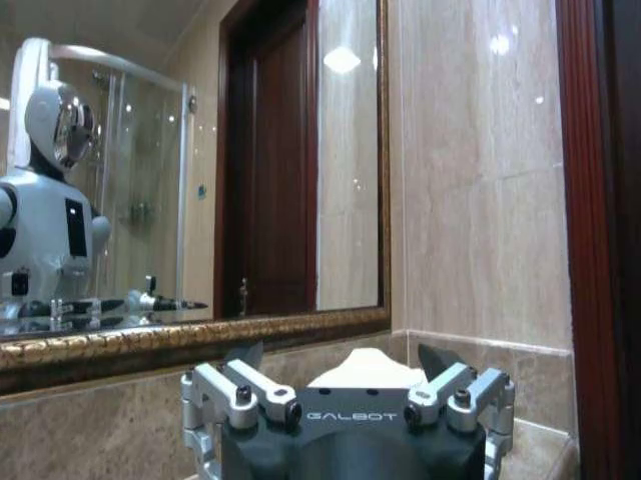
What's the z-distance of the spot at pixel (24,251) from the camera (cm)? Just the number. 86.9
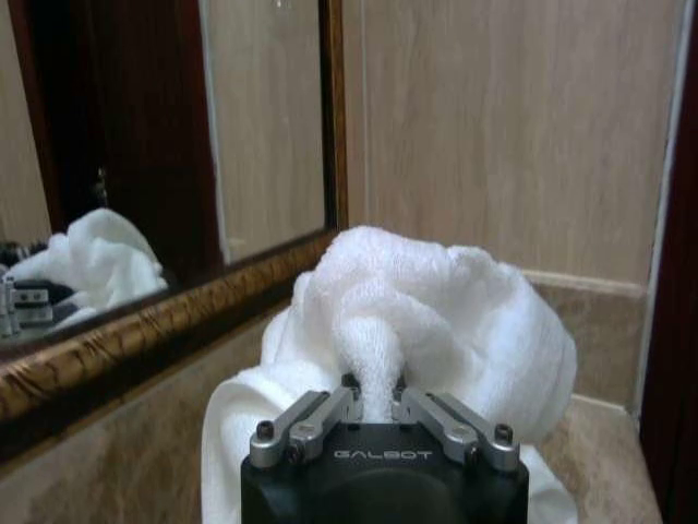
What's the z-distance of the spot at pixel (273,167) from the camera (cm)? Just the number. 70.2
